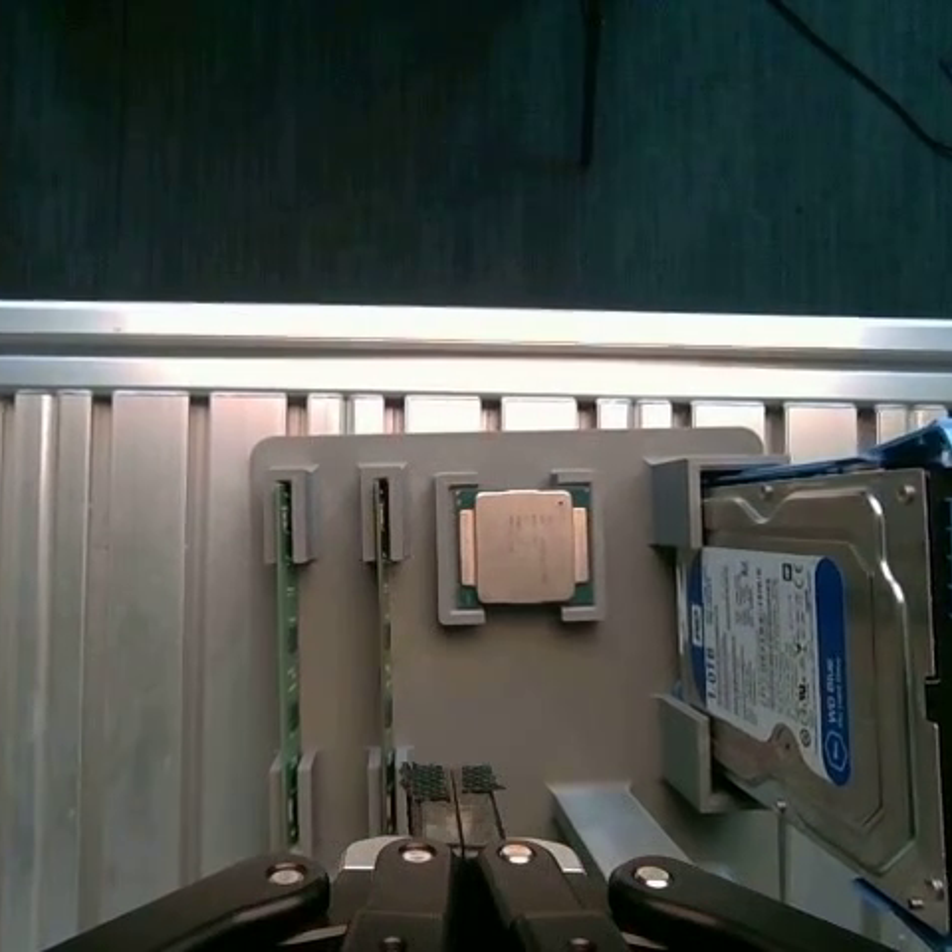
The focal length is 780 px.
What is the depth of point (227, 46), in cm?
118.6
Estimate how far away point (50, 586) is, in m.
0.314
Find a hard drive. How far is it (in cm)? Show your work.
Location: (865, 705)
Edge pixels: (843, 473), (867, 881)
Span in pixels = √((867 - 843)² + (881 - 473)²) = 409 px
Physical span ≈ 10.1 cm
Distance from the camera = focal length × physical span / span in pixels = 780 × 10.1 / 409 = 19.3 cm
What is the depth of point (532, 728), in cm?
31.0
